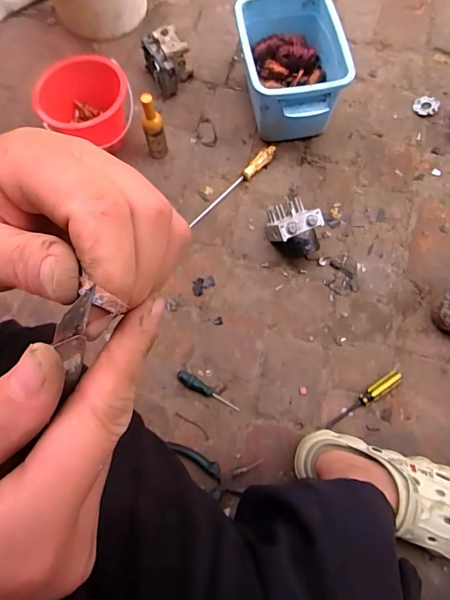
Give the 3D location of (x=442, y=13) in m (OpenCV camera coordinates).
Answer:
(0.530, -0.697, 1.005)

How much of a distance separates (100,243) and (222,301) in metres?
0.658

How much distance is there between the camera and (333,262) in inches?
31.64

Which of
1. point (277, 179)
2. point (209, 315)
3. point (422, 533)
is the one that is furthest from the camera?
point (277, 179)

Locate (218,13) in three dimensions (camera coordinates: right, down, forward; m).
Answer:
(-0.017, -0.721, 1.038)

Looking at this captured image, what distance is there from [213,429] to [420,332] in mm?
411

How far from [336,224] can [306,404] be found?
0.367 m

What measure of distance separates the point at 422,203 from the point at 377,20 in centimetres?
52.2

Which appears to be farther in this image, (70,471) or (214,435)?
(214,435)

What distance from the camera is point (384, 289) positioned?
2.572 ft

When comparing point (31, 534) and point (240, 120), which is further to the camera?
point (240, 120)

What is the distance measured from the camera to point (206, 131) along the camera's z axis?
0.917m

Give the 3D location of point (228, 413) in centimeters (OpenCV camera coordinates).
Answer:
(0.6, 19.8, 72.2)

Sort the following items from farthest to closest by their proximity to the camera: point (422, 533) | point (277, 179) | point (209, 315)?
point (277, 179) → point (209, 315) → point (422, 533)

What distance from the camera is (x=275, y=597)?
226 mm

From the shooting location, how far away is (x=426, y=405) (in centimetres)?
70.3

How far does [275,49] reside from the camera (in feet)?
2.875

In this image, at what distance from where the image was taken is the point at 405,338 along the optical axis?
75.2 centimetres

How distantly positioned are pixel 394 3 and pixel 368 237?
2.198 feet

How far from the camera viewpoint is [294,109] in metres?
0.781

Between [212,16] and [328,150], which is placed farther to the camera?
[212,16]

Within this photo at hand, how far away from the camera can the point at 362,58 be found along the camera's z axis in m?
0.974

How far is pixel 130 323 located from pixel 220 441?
603mm
